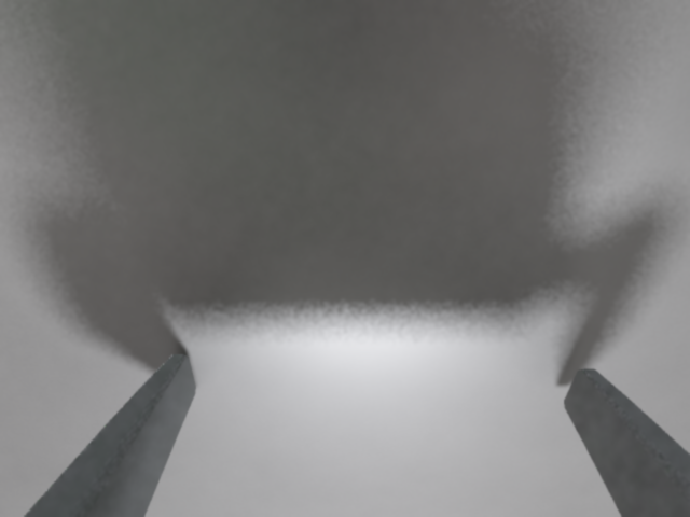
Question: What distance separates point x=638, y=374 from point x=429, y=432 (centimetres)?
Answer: ~5.9 cm

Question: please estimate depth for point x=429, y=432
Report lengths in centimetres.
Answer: It's about 11.1 cm away.

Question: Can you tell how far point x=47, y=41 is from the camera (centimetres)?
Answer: About 6.0 cm from the camera.

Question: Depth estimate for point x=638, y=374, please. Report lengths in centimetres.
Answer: Maybe 10.1 cm.

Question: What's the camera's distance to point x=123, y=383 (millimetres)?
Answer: The depth is 99 mm.

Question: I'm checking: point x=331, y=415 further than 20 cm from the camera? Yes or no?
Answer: No

